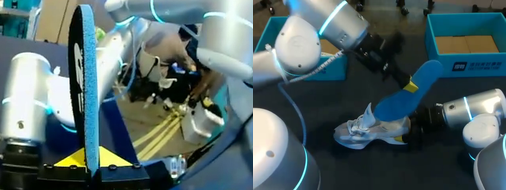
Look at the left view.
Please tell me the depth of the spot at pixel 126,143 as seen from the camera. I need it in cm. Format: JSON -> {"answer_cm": 57.4}
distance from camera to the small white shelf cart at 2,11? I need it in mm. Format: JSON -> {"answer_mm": 1113}
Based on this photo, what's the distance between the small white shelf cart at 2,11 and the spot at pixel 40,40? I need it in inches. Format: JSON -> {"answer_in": 36.9}
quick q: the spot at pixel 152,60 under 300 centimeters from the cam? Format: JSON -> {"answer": true}
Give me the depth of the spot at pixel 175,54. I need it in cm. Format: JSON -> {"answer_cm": 187.4}
